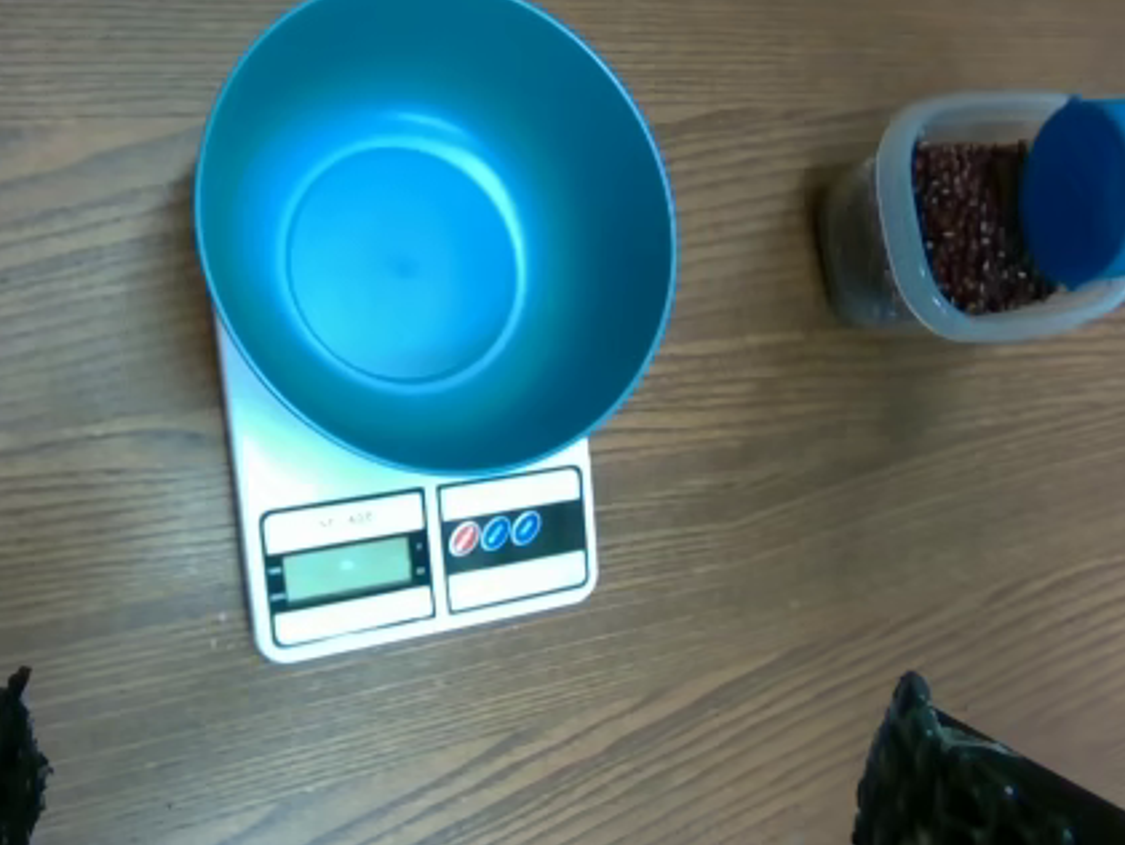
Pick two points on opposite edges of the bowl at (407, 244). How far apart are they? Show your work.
Real size: about 16.6 cm
Edges: (255, 44), (616, 405)
Size in pixels = sqrt((616 - 255)^2 + (405 - 44)^2) = 511 px
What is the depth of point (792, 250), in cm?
46.0
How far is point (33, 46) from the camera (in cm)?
33.8
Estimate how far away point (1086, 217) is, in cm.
39.8
